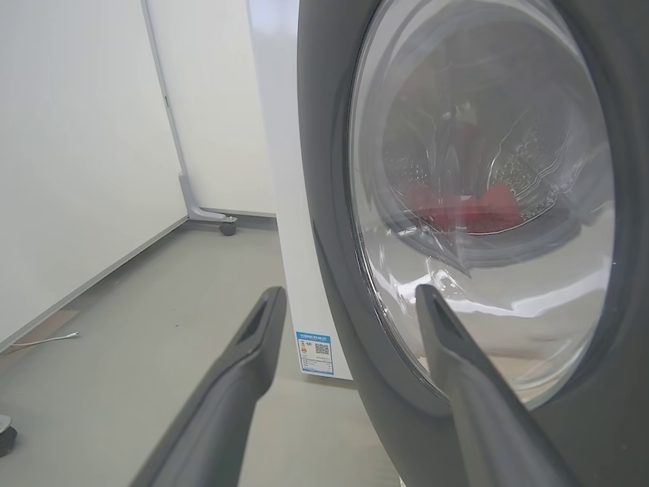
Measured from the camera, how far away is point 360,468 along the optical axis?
493 millimetres

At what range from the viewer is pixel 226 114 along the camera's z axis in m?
1.05

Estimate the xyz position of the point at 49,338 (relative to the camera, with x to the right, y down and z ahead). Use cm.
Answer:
(-62.7, 21.7, 77.7)

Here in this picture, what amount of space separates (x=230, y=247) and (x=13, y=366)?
58.0 centimetres

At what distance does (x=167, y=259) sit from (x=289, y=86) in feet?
2.81

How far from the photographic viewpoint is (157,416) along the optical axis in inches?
23.02

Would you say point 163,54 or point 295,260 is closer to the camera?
point 295,260

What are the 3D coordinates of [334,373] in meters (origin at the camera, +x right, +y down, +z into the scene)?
(0.018, 0.232, 0.603)

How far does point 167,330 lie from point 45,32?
2.457ft

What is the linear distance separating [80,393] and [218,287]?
0.36 m

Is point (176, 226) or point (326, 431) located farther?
point (176, 226)

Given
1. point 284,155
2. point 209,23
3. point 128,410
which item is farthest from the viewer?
point 209,23

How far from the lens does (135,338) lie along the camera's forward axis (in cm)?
76.1

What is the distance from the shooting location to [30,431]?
1.877 feet

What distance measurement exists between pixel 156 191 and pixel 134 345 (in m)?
0.56

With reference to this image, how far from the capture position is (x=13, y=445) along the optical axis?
55.4 centimetres

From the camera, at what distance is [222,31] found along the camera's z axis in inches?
36.60

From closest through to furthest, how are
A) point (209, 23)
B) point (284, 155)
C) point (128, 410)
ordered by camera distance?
point (284, 155) < point (128, 410) < point (209, 23)

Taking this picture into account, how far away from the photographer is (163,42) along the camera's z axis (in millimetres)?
977

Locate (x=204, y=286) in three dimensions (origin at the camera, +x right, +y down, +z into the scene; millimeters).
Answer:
(-324, 116, 920)

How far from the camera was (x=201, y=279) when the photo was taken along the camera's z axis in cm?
95.6

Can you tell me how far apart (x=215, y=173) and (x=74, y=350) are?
660mm
